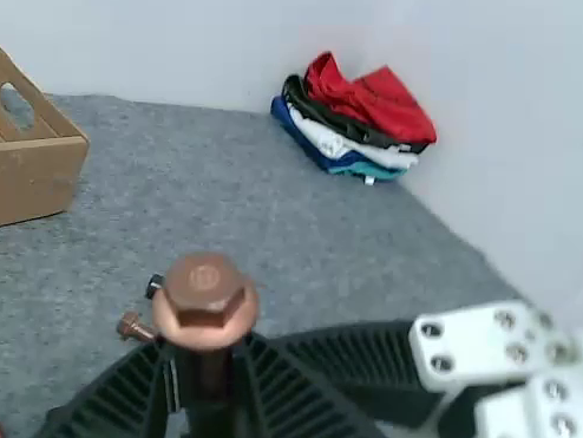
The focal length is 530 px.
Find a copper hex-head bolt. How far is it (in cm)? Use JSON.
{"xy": [207, 301], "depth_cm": 10.4}
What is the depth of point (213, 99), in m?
0.691
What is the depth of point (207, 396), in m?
0.118
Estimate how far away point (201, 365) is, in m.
0.114
